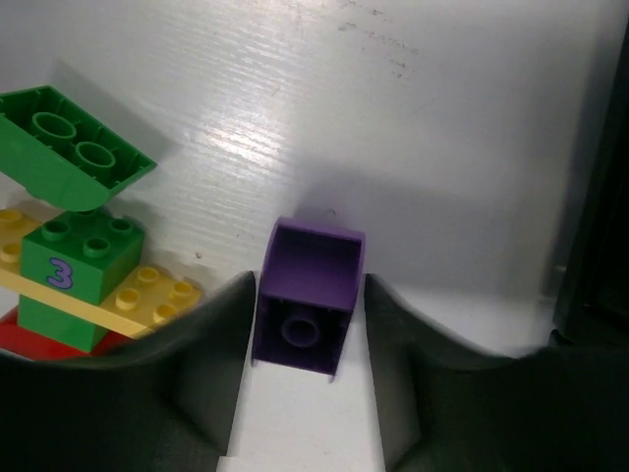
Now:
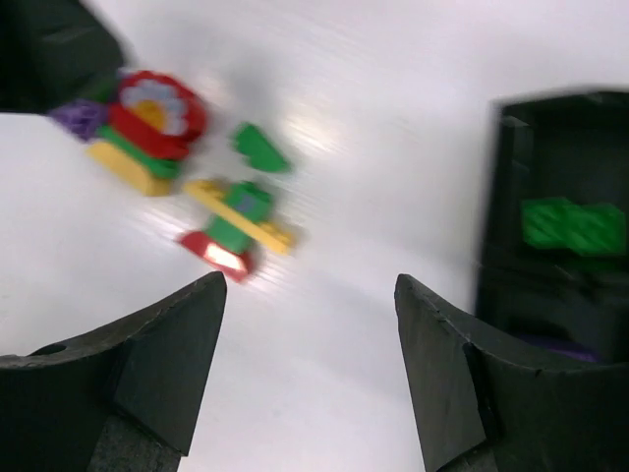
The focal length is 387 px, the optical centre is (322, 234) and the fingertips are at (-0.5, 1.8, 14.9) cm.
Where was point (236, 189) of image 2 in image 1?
[34, 249]
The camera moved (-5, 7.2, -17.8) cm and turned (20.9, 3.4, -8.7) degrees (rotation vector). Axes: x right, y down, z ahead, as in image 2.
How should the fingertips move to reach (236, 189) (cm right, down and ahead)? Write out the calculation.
In image 1: (34, 249)
Lens distortion: small
Corrected for the turn = (34, 249) rotated by (-20.9, -3.4, 8.7) degrees = (-34, 350)
Shift in x = -34 - 236 = -270 px
Pixels from centre = -34 - 322 = -356 px
Depth = (focal length * move right - pixels from centre * move ahead) / shift = (387 * (-5) - (-356) * (-17.8)) / (-270) = (-1935 - 6336.8) / (-270) = -8271.8 / (-270) = 30.6 cm
Right of the camera = (x - centre x) * depth / focal length = (236 - 322) * 30.6 / 387 = -6.8 cm
Down from the camera = (y - centre y) * depth / focal length = (189 - 234) * 30.6 / 387 = -3.6 cm
Offset = (right, down, depth) - fingertips = (-6.8, -3.6, 30.6) - (-0.5, 1.8, 14.9) = (-6.3, -5.4, 15.7) cm
Is that point where the fingertips would close? no
